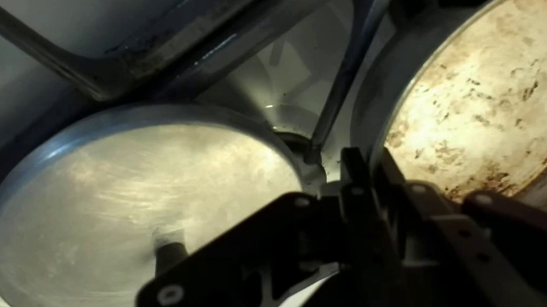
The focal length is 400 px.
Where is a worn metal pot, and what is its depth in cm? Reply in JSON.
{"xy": [510, 90], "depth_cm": 21.8}
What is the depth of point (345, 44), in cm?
21.7
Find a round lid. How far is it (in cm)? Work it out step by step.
Position in the image: (136, 193)
Edges: (1, 296), (238, 115)
Span in pixels = √((238 − 1)² + (296 − 115)²) = 298 px
True span ≈ 13.7 cm
Distance from the camera = focal length × true span ÷ span in pixels = 400 × 13.7 ÷ 298 = 18.4 cm
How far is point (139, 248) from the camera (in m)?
0.20
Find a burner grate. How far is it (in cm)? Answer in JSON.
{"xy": [195, 25], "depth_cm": 16.6}
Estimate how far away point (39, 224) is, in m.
0.17
